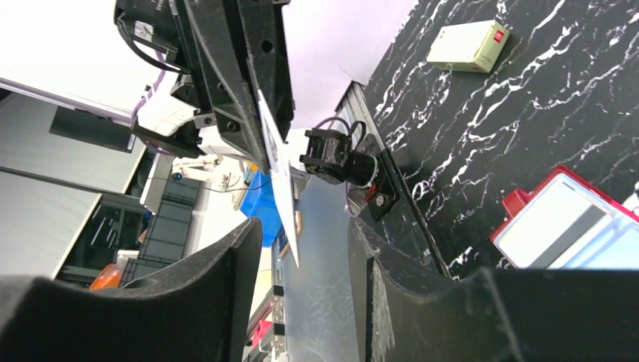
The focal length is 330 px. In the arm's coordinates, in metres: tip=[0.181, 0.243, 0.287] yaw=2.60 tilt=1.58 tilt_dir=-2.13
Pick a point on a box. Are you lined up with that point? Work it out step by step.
Box: at (466, 47)
Going straight down, the gripper lands at: (622, 315)
Gap right in the picture ≈ 0.025 m (as if seen from straight overhead; perspective puts the point's pixel left of the landing spot)
Gap up in the picture ≈ 0.343 m
Picture right, in the arm's axes = (cos(yaw), sin(yaw)) = (cos(2.60), sin(2.60)) = (-0.857, 0.516)
Picture up, in the arm's axes = (-sin(yaw), cos(yaw)) = (-0.516, -0.857)
Move = gap right * picture right + gap up * picture up = 0.025 * (-0.857, 0.516) + 0.343 * (-0.516, -0.857) = (-0.198, -0.281) m
New position = tip + move = (0.181, 0.243) + (-0.198, -0.281) = (-0.017, -0.038) m
Length of the move = sqrt((-0.198)^2 + (-0.281)^2) = 0.344 m
Lined up (within 0.02 m)? 0.344 >= 0.02, so no
